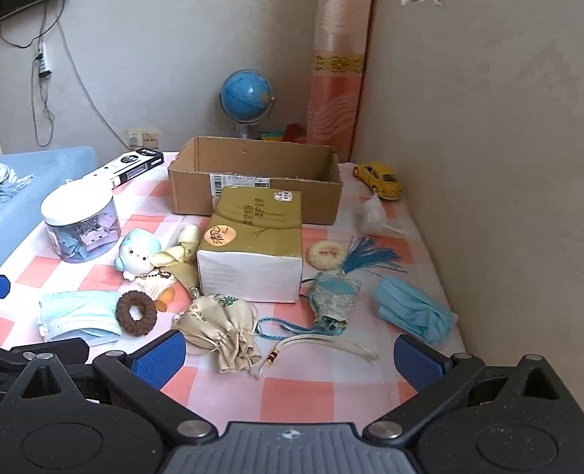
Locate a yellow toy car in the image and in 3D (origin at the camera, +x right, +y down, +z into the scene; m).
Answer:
(378, 179), at (0.143, -0.096, 0.518)

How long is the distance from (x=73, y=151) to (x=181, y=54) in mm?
659

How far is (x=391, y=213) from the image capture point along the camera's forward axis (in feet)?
1.601

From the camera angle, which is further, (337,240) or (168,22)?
(168,22)

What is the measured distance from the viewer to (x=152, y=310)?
0.899ft

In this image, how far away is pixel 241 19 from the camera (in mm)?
1110

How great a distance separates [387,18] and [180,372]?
0.846 m

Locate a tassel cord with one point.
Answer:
[346, 345]

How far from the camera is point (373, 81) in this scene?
0.796m

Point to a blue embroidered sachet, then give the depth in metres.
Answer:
[333,299], 0.289 metres

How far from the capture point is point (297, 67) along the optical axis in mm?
1233

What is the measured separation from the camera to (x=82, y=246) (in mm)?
329

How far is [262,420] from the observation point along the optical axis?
0.210 meters

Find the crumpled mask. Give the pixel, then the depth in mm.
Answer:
[415, 310], 282 mm

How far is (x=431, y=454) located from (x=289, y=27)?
4.645 ft

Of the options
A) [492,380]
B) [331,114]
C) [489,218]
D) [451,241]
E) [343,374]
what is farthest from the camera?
[331,114]

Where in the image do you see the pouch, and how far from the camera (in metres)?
[219, 323], 0.250 metres

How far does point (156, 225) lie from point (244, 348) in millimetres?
249

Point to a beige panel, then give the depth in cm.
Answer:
(520,179), 23.6 cm

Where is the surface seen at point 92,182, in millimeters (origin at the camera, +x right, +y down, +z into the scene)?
(-259, -75, 360)

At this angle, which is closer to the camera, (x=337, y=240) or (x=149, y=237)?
(x=149, y=237)

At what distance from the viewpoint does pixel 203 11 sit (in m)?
1.080

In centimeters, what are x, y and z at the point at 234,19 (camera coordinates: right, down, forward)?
(-23.4, -90.7, 110.8)
